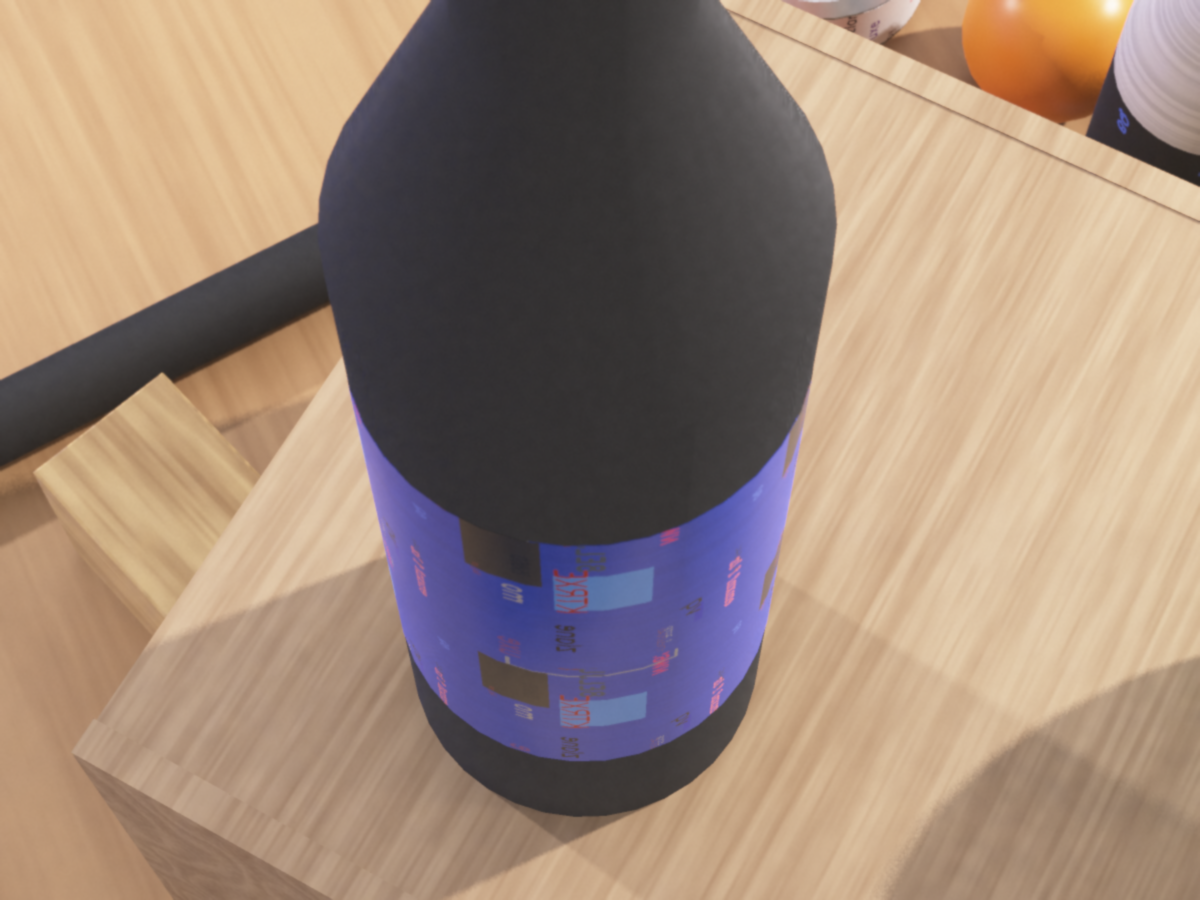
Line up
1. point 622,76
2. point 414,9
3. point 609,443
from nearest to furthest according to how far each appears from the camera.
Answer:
point 622,76 → point 609,443 → point 414,9

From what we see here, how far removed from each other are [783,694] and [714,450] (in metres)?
0.17

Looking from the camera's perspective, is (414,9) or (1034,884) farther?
(414,9)

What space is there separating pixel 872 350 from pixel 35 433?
311mm

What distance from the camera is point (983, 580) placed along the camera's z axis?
0.51m

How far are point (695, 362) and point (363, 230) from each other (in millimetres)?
49

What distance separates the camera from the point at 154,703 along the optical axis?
1.630 feet

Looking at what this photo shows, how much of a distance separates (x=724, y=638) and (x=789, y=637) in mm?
89

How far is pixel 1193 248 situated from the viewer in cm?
54.5

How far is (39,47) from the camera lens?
31.88 inches

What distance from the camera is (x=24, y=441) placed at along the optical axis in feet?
2.38

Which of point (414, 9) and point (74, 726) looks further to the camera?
point (414, 9)

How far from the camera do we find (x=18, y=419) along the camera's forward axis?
28.42 inches

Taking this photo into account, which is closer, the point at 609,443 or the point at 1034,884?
the point at 609,443

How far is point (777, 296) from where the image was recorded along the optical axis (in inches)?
12.48

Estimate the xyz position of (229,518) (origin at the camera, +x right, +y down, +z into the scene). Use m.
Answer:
(-0.108, 0.020, 0.665)

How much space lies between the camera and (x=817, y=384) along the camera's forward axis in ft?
1.74

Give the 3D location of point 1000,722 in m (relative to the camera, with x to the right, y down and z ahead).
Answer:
(0.087, 0.059, 0.495)

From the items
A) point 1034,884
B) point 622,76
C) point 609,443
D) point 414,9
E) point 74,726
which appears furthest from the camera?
point 414,9

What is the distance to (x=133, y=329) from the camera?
733mm

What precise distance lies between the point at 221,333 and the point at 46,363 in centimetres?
5.6

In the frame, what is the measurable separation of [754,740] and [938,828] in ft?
0.14

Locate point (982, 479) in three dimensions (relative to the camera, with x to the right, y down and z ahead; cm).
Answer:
(8.7, 0.7, 51.9)
